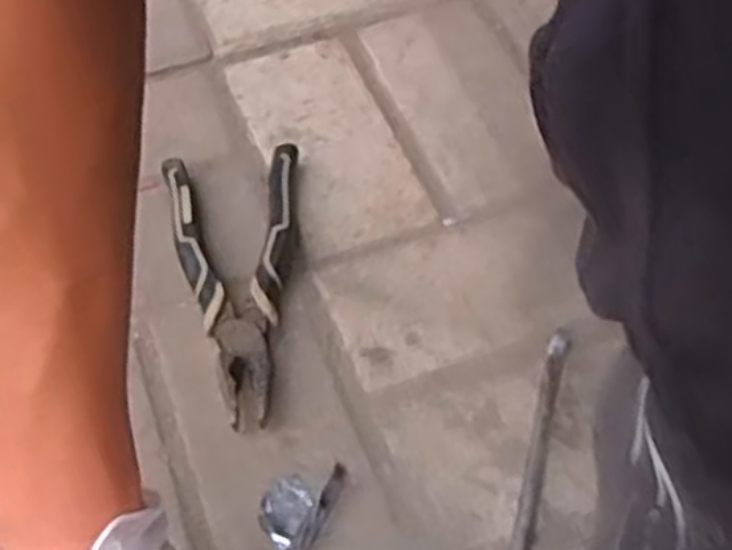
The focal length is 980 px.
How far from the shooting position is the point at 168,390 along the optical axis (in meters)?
0.530

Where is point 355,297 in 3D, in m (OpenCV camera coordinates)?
(-0.007, 0.013, 0.568)

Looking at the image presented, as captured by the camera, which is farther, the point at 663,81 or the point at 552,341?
the point at 552,341

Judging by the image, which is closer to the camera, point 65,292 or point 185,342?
point 65,292

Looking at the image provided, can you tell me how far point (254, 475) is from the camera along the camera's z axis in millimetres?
496

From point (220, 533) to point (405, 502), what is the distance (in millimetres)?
93

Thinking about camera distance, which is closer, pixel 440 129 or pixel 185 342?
pixel 185 342

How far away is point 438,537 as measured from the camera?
0.479 meters

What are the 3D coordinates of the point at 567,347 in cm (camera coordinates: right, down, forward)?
(10.6, 4.0, 54.0)

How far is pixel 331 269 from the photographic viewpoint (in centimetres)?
58.1

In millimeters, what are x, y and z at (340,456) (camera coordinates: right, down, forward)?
(-13, 94, 504)

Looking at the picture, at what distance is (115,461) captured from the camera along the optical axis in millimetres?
313

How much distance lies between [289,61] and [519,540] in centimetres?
37.4

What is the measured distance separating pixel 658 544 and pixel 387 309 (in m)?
0.203

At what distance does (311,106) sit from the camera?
667mm

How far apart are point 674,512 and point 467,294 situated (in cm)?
19.1

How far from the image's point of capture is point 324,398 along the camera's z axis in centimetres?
52.3

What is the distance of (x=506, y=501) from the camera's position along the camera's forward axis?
1.612 feet

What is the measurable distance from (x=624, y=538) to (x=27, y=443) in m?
0.268

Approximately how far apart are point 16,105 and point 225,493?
0.268 meters

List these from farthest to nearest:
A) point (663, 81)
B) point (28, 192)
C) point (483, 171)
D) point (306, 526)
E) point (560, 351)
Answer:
point (483, 171) > point (560, 351) > point (306, 526) > point (28, 192) > point (663, 81)

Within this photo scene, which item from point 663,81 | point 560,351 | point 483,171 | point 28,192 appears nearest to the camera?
point 663,81

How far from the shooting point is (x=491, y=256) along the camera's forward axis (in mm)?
583
